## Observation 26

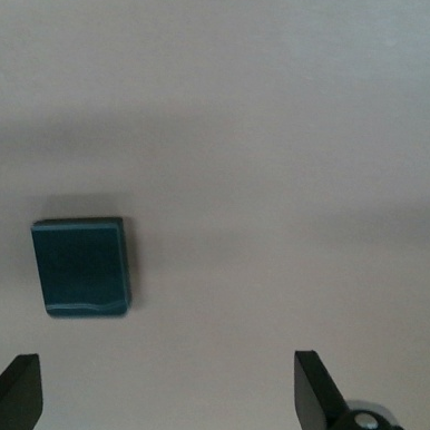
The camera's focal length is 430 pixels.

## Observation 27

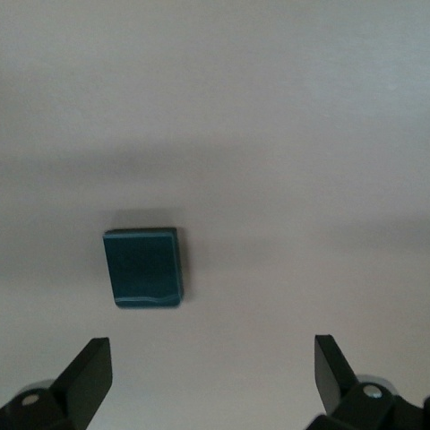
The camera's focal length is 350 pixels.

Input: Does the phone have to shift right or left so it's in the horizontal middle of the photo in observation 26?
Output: right
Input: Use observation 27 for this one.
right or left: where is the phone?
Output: left
